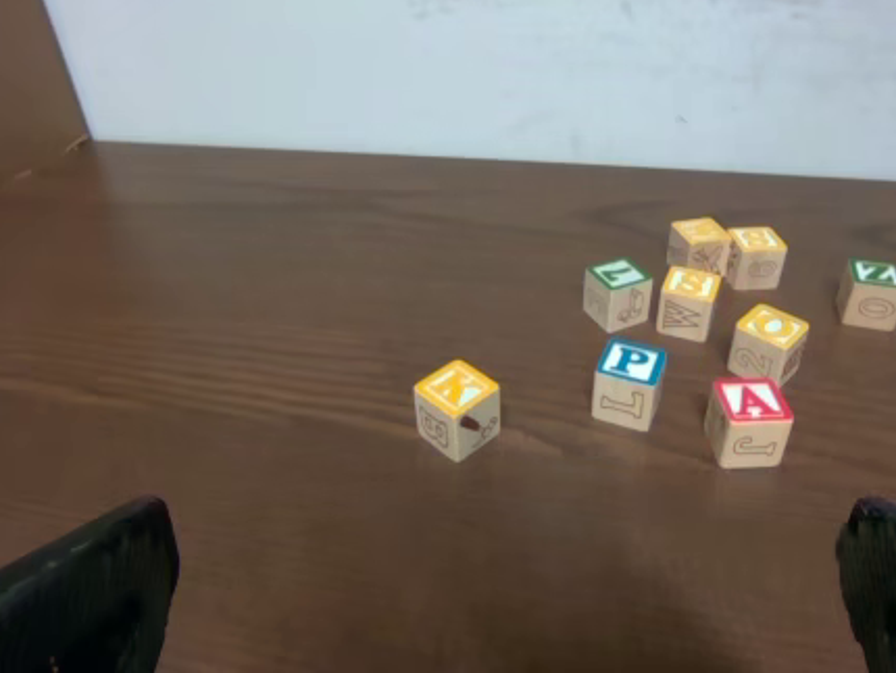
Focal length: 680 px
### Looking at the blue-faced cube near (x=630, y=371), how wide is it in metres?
The blue-faced cube near (x=630, y=371): about 0.03 m.

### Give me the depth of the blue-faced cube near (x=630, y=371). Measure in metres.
0.33 m or so.

